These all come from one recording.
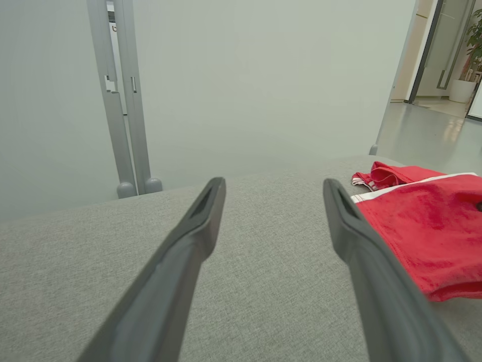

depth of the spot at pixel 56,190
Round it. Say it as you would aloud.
Sixty-one centimetres.

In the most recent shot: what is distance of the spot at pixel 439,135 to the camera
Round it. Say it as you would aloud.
Two hundred sixty-one centimetres.

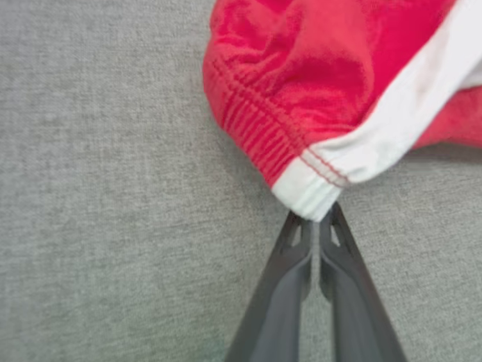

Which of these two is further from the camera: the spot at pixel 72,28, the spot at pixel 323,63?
The spot at pixel 72,28.

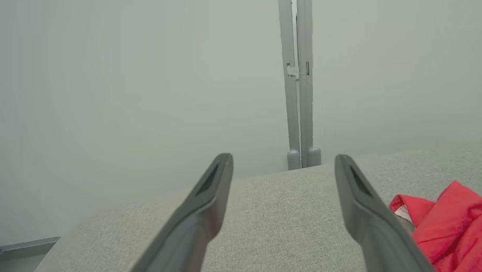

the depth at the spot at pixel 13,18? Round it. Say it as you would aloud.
Sixty-one centimetres.

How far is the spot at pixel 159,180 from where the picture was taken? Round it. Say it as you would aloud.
Eighty-one centimetres.

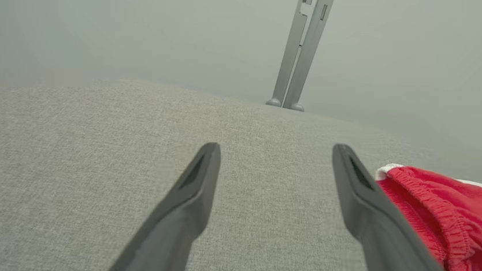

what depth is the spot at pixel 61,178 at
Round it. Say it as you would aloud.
Twenty-five centimetres.

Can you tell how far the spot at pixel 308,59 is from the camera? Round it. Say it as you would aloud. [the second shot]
Nine centimetres.

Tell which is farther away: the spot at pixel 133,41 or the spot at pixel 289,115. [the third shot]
The spot at pixel 289,115.

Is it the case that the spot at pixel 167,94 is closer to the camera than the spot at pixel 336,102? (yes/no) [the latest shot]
Yes.

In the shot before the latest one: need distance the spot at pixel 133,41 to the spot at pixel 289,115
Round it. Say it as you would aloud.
Forty-three centimetres.

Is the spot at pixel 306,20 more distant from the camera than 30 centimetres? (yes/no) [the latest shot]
Yes.

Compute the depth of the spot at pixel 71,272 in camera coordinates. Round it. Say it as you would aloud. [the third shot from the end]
Eleven centimetres.

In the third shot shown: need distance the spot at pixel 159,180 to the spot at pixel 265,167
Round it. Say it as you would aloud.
Thirty-two centimetres.

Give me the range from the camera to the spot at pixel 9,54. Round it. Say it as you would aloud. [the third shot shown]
Sixty-four centimetres.

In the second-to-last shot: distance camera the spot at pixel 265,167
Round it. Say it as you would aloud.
Eighty-one centimetres.

